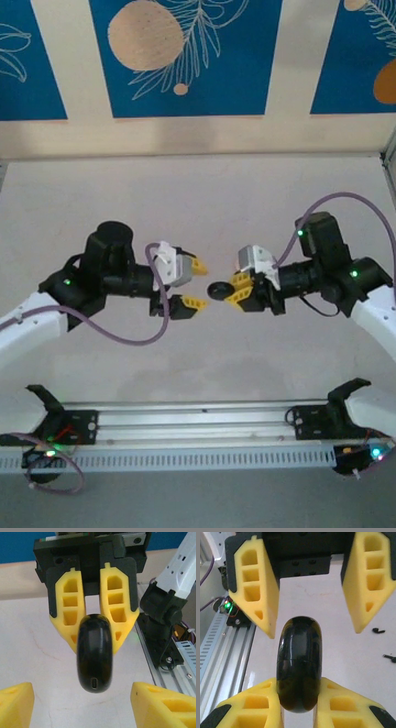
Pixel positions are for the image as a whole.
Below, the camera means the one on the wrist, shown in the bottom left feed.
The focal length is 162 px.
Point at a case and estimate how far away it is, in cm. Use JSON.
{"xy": [95, 655], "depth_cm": 8.4}
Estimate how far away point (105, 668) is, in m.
0.085
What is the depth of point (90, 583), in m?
0.158
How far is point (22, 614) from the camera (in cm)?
59.3
